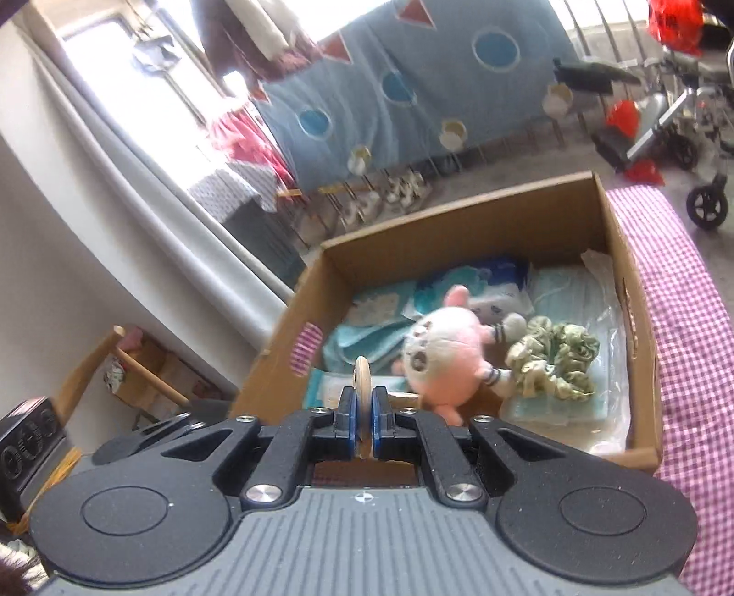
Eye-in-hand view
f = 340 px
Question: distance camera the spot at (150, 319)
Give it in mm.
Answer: 1115 mm

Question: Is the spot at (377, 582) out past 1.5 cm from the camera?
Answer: yep

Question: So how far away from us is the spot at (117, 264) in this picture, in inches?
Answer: 38.0 in

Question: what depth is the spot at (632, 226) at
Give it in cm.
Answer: 34.4 cm

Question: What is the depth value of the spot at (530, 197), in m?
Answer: 0.303 m

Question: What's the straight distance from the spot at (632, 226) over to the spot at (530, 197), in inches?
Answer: 7.7 in

